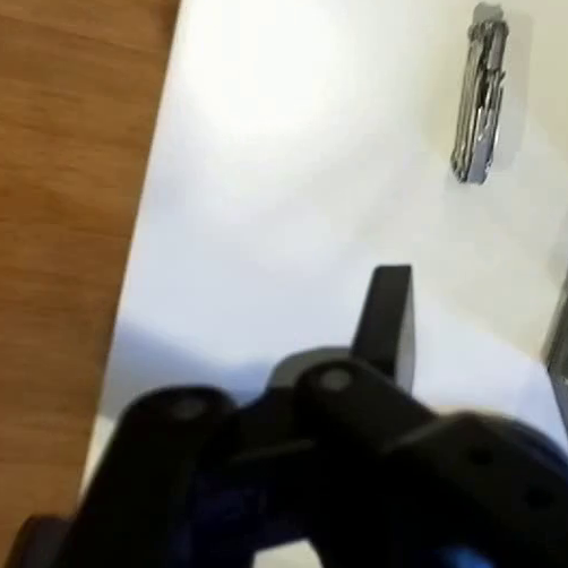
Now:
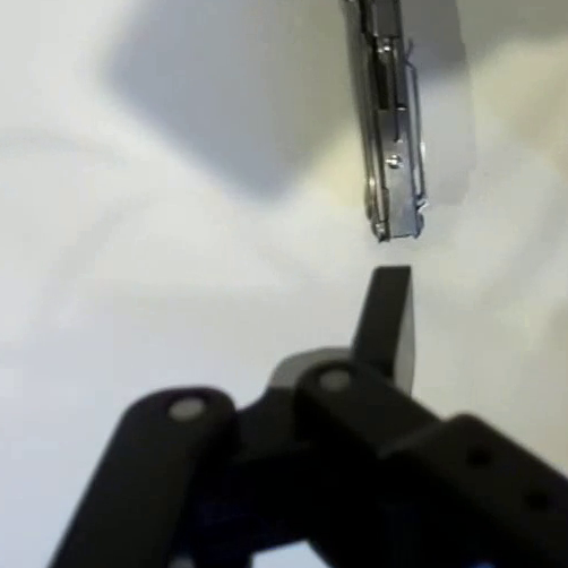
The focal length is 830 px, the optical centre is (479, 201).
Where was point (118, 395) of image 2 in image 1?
[281, 242]
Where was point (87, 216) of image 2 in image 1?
[296, 132]
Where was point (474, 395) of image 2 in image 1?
[483, 296]
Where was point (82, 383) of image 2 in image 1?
[264, 229]
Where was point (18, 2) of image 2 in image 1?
[295, 7]
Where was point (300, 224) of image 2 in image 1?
[411, 163]
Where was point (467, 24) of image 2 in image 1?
[533, 67]
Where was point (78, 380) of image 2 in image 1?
[262, 227]
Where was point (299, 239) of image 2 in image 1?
[408, 171]
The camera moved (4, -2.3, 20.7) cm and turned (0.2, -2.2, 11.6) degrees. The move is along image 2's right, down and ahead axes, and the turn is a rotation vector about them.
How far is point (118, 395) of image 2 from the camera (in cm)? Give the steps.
In image 1: (281, 242)
Lens distortion: small
With the camera's turn undone = (281, 242) rotated by (-0.2, 2.2, -11.6) degrees = (327, 280)
Disparity in x = 327 − 118 = 209 px
Pixels from centre = 327 − 479 = -152 px
Depth = (focal length × move right − pixels from centre × move ahead) ÷ disparity = (830 × 4 − (-152) × 20.7) ÷ 209 = (3320 − (-3146.4)) ÷ 209 = 6466.4 ÷ 209 = 30.9 cm
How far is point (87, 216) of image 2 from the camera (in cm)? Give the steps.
In image 1: (296, 132)
Lens distortion: small
With the camera's turn undone = (296, 132) rotated by (-0.2, 2.2, -11.6) degrees = (319, 170)
Disparity in x = 319 − 87 = 232 px
Pixels from centre = 319 − 479 = -160 px
Depth = (focal length × move right − pixels from centre × move ahead) ÷ disparity = (830 × 4 − (-160) × 20.7) ÷ 232 = (3320 − (-3312)) ÷ 232 = 6632 ÷ 232 = 28.6 cm
